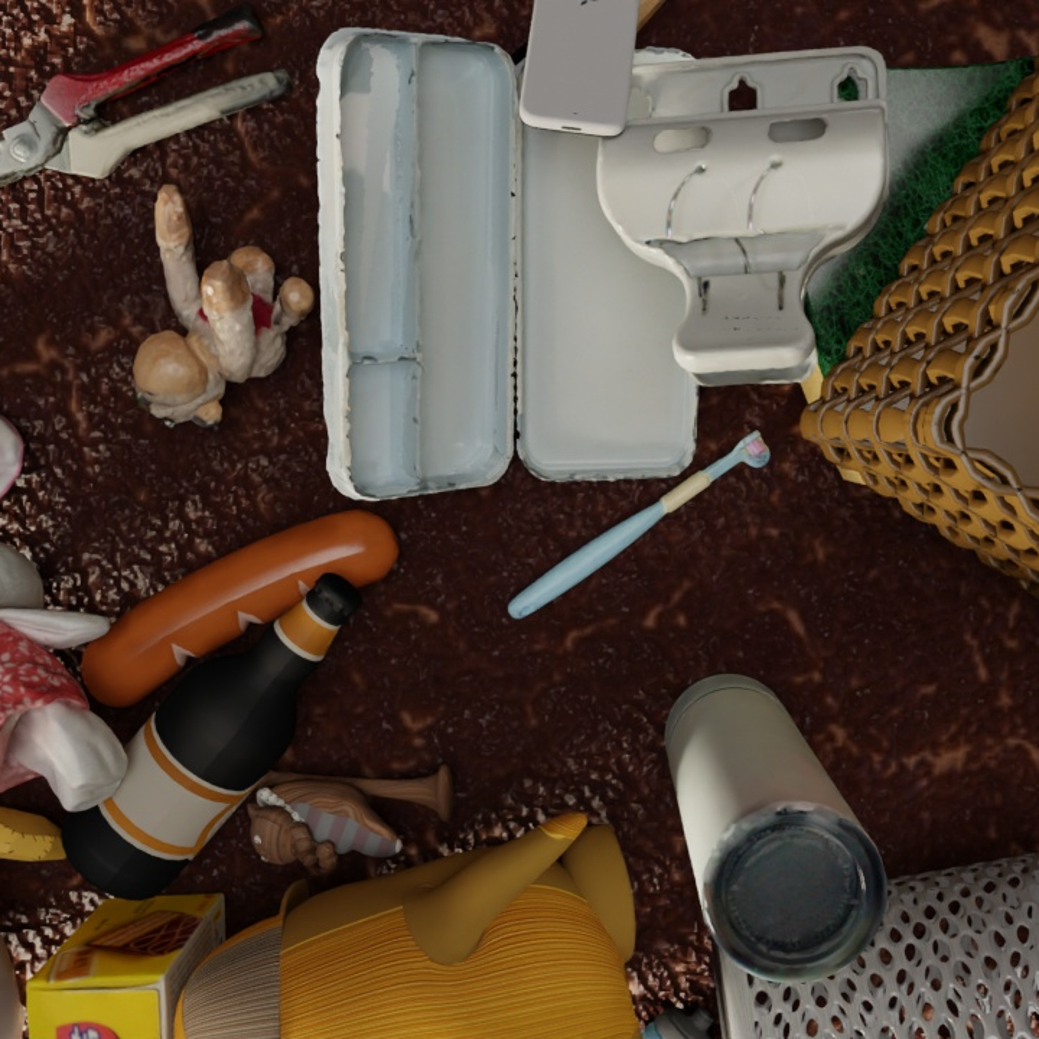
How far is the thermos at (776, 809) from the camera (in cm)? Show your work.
Edge pixels: (721, 675), (822, 978)
Actual size parallel to the image plane ≈ 13.8 cm
Size in the image = √((822 - 721)² + (978 - 675)²) = 319 px
Focal length ≈ 1320 px
Distance from the camera = focal length × actual size / size in the image = 1320 × 13.8 / 319 = 57.1 cm
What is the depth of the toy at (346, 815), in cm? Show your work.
Edge pixels: (249, 820), (450, 814)
Actual size parallel to the image plane ≈ 9.9 cm
Size in the image = √((450 - 249)² + (820 - 814)²) = 201 px
Distance from the camera = focal length × actual size / size in the image = 1320 × 9.9 / 201 = 65.0 cm
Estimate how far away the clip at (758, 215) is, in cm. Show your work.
Edge pixels: (741, 57), (741, 384)
Actual size parallel to the image plane ≈ 14.0 cm
Size in the image = 384 - 57 = 327 px
Distance from the camera = focal length × actual size / size in the image = 1320 × 14.0 / 327 = 56.5 cm
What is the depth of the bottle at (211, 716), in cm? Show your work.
Edge pixels: (341, 579), (93, 887)
Actual size parallel to the image plane ≈ 18.7 cm
Size in the image = √((341 - 93)² + (887 - 579)²) = 395 px
Distance from the camera = focal length × actual size / size in the image = 1320 × 18.7 / 395 = 62.5 cm
